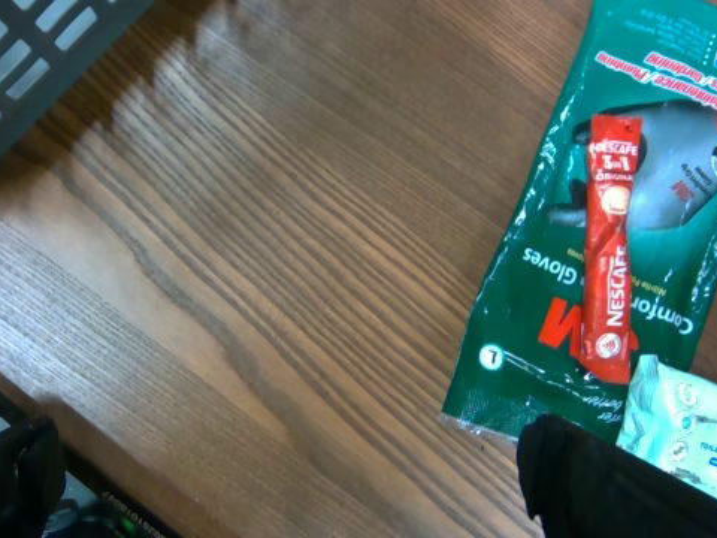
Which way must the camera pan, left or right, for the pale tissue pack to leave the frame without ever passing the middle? left
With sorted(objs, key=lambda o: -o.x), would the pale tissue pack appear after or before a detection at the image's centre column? before
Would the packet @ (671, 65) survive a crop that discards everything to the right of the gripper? no
